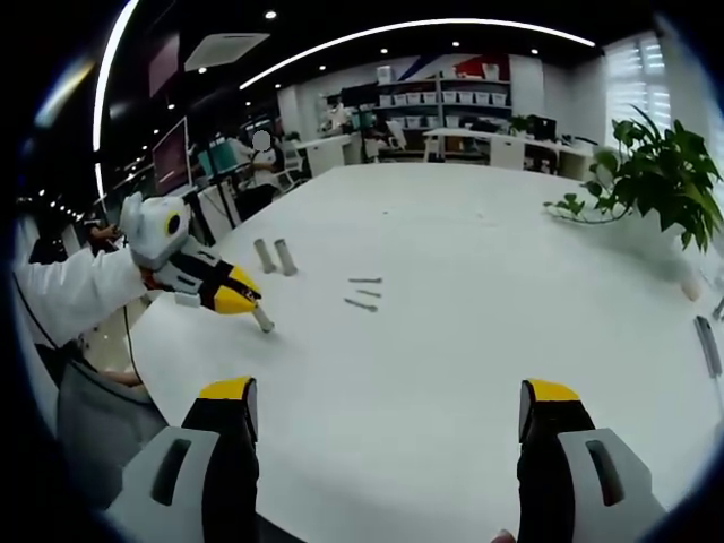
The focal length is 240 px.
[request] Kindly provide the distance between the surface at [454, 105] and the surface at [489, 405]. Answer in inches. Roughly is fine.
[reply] 211in
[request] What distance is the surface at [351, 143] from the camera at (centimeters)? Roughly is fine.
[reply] 361cm
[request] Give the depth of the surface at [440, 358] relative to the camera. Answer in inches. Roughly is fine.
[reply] 10in
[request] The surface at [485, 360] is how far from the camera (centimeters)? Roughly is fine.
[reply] 23cm
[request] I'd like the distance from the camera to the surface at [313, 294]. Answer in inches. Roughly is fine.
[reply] 14in
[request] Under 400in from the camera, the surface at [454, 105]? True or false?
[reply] true
